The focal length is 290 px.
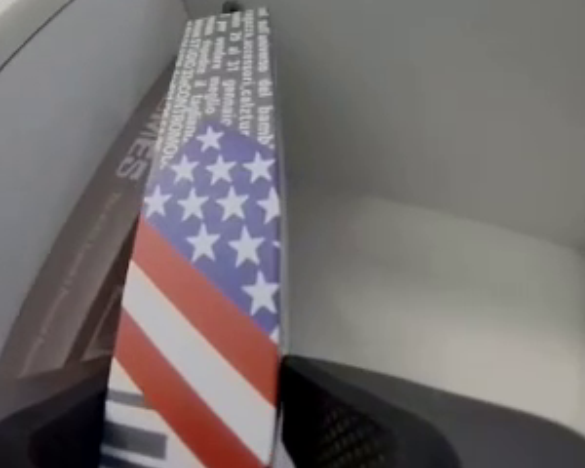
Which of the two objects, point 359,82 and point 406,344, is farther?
point 406,344

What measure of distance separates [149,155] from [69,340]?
9.2 centimetres

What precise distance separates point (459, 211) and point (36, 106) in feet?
1.07

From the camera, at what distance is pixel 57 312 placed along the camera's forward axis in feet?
0.30

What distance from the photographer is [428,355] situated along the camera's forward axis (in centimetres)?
24.2

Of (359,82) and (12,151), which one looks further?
(359,82)

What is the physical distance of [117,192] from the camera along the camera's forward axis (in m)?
0.12

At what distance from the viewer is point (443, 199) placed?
0.27 m

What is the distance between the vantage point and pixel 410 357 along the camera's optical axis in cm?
24.3

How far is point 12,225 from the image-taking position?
0.267 feet

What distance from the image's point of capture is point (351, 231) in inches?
11.39

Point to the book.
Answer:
(209, 248)

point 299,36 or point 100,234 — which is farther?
point 299,36

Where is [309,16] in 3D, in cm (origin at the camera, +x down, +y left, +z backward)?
(-12.7, -1.6, -15.3)

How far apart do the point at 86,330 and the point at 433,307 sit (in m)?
0.26

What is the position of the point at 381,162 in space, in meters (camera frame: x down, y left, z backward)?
(-0.060, -0.078, -0.256)

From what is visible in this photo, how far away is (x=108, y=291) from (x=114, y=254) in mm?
16

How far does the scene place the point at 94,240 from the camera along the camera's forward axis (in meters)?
0.11
